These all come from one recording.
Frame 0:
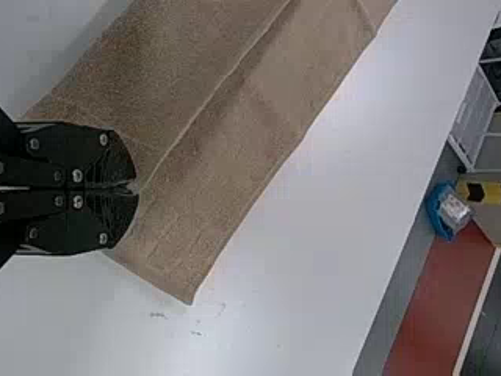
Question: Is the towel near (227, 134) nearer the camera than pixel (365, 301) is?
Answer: yes

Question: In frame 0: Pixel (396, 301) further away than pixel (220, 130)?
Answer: yes

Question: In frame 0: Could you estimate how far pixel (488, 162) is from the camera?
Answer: 83.0 inches

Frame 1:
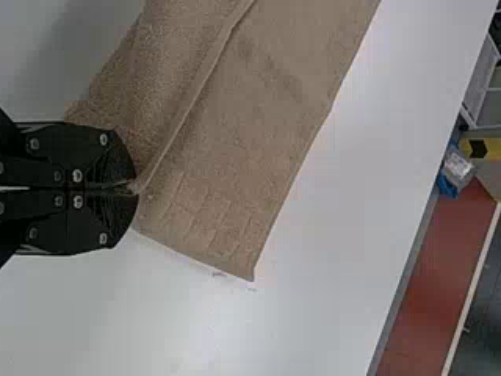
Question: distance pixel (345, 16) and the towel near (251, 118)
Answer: 7.3 inches

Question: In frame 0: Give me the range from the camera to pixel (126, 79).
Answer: 10.2 inches

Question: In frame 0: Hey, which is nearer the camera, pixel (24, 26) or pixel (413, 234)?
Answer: pixel (24, 26)

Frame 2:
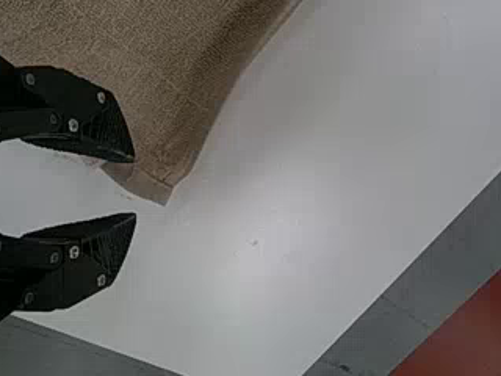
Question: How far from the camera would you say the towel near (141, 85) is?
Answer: 8.5 inches

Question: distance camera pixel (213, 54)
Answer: 8.6 inches

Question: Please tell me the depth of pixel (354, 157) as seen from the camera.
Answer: 11.1 inches

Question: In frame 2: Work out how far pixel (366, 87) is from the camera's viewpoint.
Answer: 10.2 inches

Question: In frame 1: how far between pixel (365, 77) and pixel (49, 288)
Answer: 16.4 inches

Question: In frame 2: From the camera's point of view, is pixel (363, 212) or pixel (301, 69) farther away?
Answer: pixel (363, 212)

